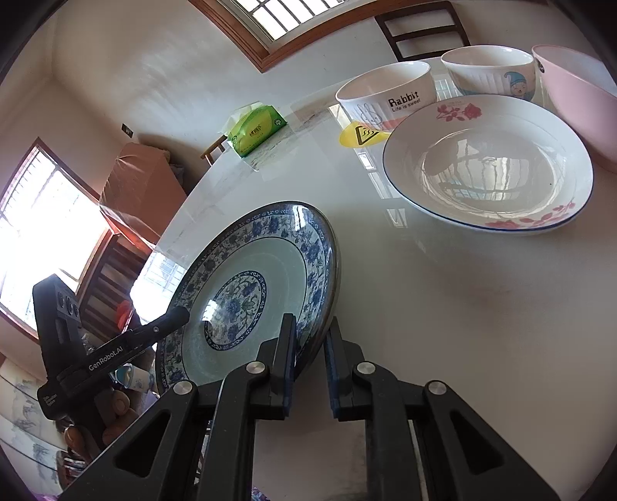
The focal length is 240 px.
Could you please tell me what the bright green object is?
A pack of tissues or wipes
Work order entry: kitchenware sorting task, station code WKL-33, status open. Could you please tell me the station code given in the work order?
WKL-33
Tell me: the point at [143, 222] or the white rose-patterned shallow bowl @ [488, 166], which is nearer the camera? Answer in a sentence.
The nearer to the camera, of the point at [143, 222] and the white rose-patterned shallow bowl @ [488, 166], is the white rose-patterned shallow bowl @ [488, 166].
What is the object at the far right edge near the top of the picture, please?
A pink bowl
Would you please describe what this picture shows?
Black gripper jaws are around a blue-and-white patterned plate on a glossy table, with several bowls, a green packet, chairs and bright windows beyond.
